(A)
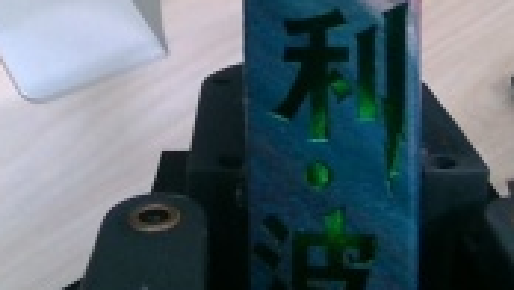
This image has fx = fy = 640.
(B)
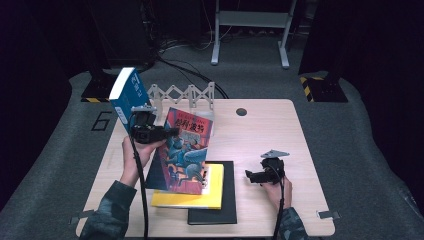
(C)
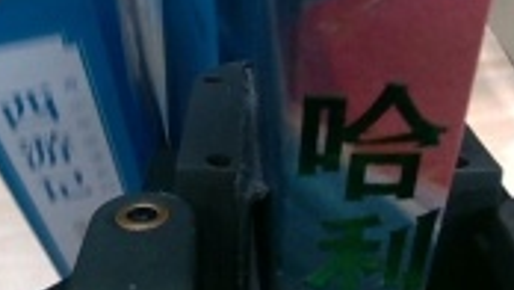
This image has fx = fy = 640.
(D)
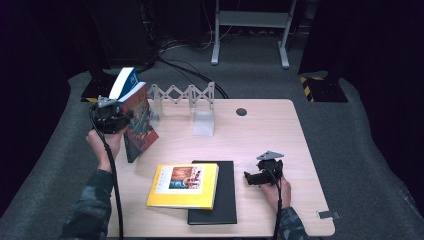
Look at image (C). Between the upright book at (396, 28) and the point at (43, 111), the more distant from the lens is the point at (43, 111).
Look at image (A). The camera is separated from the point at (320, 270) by 7.4 cm.
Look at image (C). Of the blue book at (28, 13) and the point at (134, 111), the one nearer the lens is the blue book at (28, 13).
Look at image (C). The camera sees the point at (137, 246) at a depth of 6.8 cm.
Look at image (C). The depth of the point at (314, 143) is 6.2 cm.
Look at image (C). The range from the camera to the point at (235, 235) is 7.8 cm.
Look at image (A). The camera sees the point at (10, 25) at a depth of 34.0 cm.
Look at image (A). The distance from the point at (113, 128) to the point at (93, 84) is 2.8 cm.
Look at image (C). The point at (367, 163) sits 6.3 cm from the camera.
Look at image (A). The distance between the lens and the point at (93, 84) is 33.9 cm.
